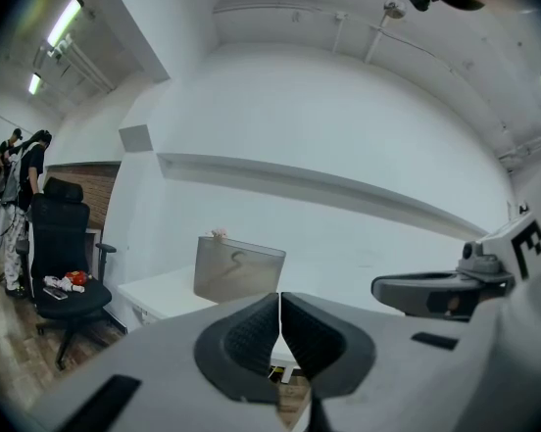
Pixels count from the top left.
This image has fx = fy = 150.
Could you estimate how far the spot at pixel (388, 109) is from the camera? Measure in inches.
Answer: 34.7 inches
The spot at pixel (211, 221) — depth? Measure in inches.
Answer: 39.0 inches
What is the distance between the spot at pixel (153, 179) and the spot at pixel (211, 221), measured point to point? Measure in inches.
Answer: 23.2 inches
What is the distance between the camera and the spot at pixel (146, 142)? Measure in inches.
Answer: 34.0 inches
